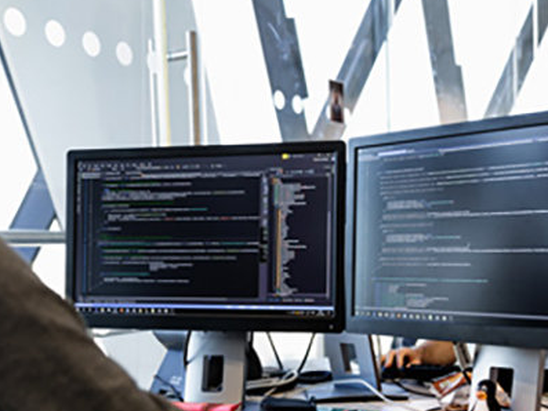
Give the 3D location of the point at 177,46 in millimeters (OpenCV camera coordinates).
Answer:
(-355, -587, 2894)

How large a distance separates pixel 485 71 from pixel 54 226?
319 centimetres

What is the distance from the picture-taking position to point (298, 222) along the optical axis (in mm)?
1473

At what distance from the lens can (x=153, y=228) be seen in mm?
1541

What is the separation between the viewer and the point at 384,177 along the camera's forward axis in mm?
1445

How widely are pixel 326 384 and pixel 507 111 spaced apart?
3499mm

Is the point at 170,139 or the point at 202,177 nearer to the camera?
the point at 202,177

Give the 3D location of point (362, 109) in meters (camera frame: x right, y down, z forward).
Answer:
(0.44, -0.47, 3.86)

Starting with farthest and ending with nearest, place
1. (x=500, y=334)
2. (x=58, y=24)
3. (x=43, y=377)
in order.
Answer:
(x=58, y=24) → (x=500, y=334) → (x=43, y=377)

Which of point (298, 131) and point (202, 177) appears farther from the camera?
point (298, 131)

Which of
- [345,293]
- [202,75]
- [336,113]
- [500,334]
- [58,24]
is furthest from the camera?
[336,113]

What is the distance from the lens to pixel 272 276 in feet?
4.84

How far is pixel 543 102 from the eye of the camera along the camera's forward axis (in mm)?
5306

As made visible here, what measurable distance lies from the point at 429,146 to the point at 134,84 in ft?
5.24

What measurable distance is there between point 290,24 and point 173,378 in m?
2.16

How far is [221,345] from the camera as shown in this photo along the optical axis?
1.54 m

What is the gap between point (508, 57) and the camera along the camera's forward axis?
4907mm

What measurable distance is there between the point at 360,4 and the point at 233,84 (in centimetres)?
101

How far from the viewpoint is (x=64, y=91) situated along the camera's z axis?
250cm

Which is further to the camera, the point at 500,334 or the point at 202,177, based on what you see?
the point at 202,177

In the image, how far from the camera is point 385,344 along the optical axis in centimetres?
377

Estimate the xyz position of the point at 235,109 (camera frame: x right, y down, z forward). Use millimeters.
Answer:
(-158, -394, 3227)

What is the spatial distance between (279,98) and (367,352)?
74.2 inches
